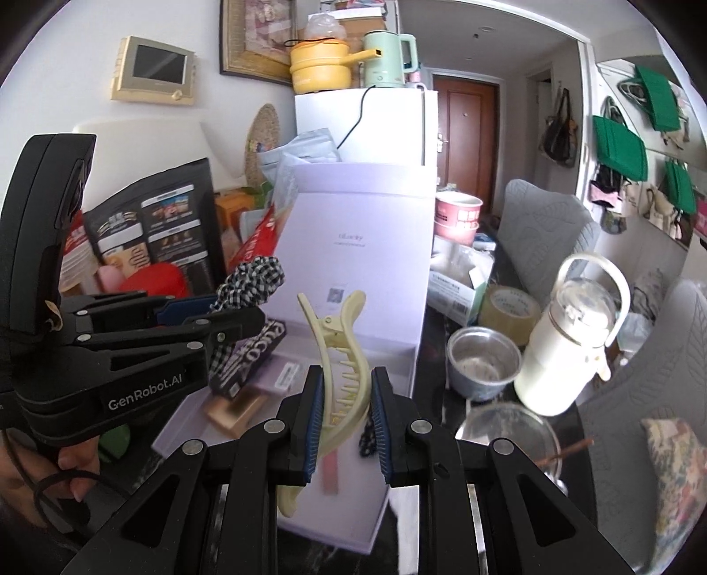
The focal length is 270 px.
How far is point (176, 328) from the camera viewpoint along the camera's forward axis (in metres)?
0.103

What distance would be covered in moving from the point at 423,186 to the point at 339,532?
43.1cm

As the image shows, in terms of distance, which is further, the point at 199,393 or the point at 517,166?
the point at 517,166

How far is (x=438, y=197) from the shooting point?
411mm

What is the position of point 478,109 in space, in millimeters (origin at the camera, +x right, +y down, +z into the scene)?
(1711, -2511, 2602)

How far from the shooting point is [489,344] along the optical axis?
0.322 m

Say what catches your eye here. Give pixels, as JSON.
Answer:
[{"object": "clip", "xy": [343, 363]}]

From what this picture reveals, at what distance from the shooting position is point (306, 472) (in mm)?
64

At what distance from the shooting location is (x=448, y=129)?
9.541 feet

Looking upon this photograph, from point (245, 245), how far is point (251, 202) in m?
0.192

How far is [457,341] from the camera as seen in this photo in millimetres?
317

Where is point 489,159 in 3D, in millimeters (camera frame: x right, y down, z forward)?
(1917, -1919, 2942)

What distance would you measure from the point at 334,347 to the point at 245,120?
33.14 inches

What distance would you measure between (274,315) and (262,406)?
0.119 meters

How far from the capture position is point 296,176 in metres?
0.402

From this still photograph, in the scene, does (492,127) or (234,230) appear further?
(492,127)

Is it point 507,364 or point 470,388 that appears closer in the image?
point 470,388

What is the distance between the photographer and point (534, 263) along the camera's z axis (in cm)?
52.3
